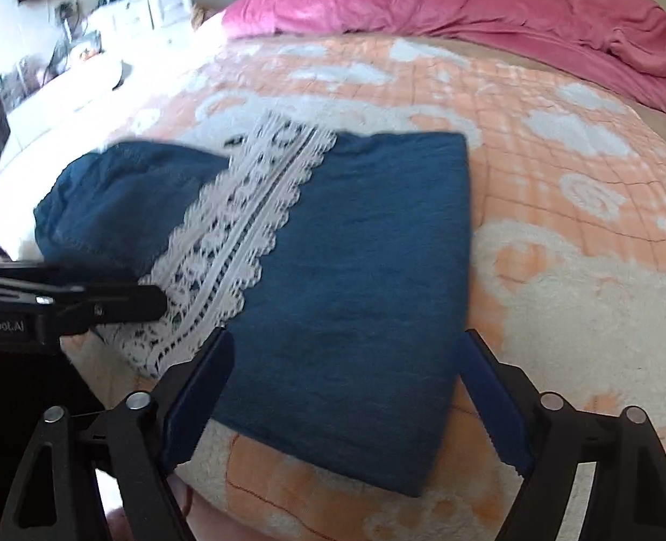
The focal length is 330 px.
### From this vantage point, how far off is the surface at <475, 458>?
0.111 metres

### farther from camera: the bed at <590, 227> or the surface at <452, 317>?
the bed at <590, 227>

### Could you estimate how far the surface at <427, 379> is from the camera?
0.128 metres

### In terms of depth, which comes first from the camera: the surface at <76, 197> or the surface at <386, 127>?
the surface at <76, 197>

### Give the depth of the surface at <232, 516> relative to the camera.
0.121 metres

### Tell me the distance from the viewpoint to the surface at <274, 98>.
0.396 metres

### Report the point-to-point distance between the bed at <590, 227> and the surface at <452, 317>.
0.149 metres

